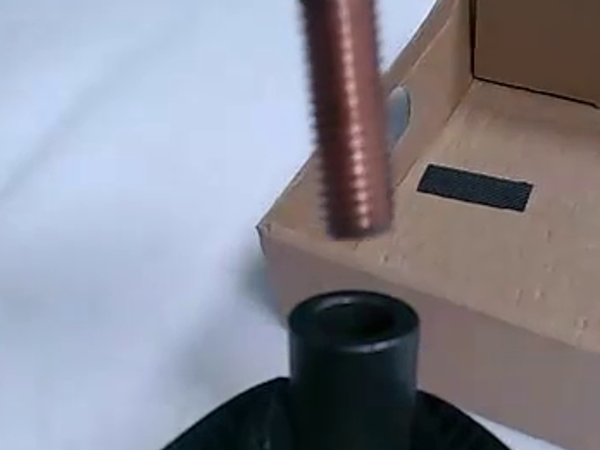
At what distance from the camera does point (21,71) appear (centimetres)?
46.7 cm
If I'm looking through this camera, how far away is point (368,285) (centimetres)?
25.2 cm
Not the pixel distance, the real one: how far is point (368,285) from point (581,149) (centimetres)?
15.7 cm
